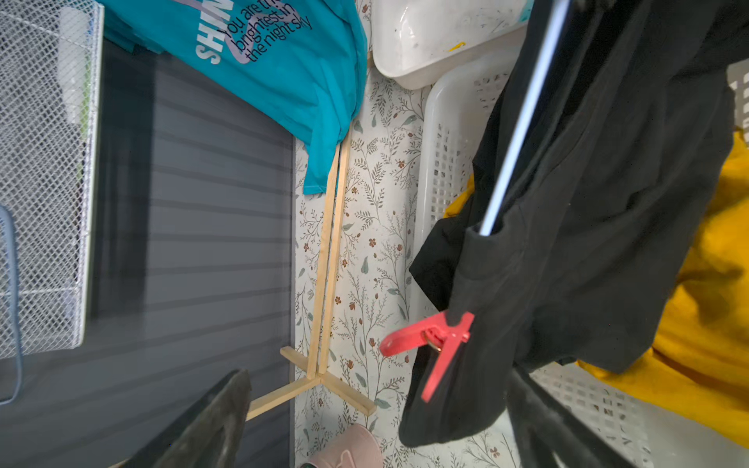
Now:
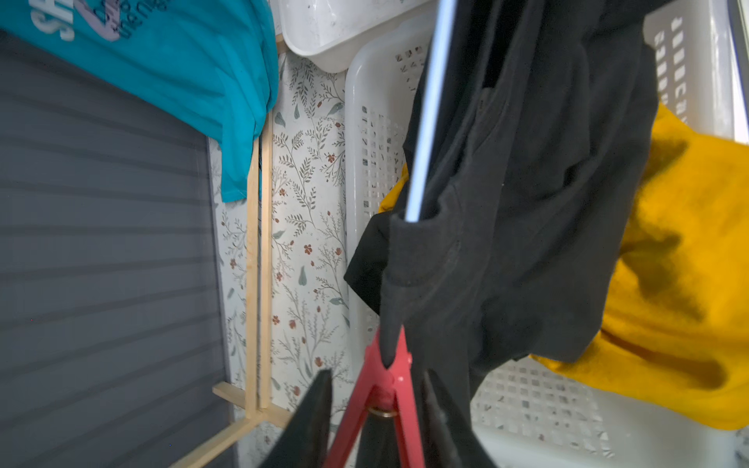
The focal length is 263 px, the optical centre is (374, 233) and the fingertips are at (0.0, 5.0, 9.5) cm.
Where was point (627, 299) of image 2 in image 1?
[683, 323]
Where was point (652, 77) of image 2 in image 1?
[729, 118]
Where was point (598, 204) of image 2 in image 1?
[659, 231]
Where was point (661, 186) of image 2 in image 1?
[729, 221]
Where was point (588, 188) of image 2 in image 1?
[649, 215]
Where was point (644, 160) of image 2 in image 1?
[710, 195]
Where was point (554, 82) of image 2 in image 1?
[633, 116]
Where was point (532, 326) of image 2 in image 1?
[582, 335]
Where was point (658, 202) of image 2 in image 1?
[724, 236]
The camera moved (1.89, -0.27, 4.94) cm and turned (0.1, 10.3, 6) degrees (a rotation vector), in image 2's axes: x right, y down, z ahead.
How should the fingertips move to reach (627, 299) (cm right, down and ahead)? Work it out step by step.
Same point in image 1: (683, 323)
Lens distortion: small
Without the rotation = (683, 323) rotated by (-0.1, -10.3, -6) degrees = (595, 283)
Parallax in x = 595 - 627 = -32 px
Pixels from centre = 595 - 374 = 221 px
Depth = (focal length × move right - pixels from centre × move ahead) / parallax = (263 × 1.89 - 221 × 4.94) / (-32) = (497.07 - 1091.74) / (-32) = -594.67 / (-32) = 18.6 cm
Right of the camera ≈ 17.9 cm
Down from the camera ≈ 4.3 cm
From the fingertips = (right, down, depth) - fingertips = (17.9, 4.3, 18.6) - (0.0, 5.0, 9.5) = (17.9, -0.7, 9.1) cm
Would closing now pinch that exact spot? no
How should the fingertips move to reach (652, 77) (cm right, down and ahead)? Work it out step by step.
Same point in image 1: (729, 118)
Lens distortion: small
Without the rotation = (729, 118) rotated by (-0.1, -10.3, -6) degrees = (610, 112)
Parallax in x = 610 - 652 = -42 px
Pixels from centre = 610 - 374 = 236 px
Depth = (focal length × move right - pixels from centre × move ahead) / parallax = (263 × 1.89 - 236 × 4.94) / (-42) = (497.07 - 1165.84) / (-42) = -668.77 / (-42) = 15.9 cm
Right of the camera ≈ 16.9 cm
Down from the camera ≈ -8.9 cm
From the fingertips = (right, down, depth) - fingertips = (16.9, -8.9, 15.9) - (0.0, 5.0, 9.5) = (16.9, -13.9, 6.4) cm
Would closing now pinch that exact spot? no
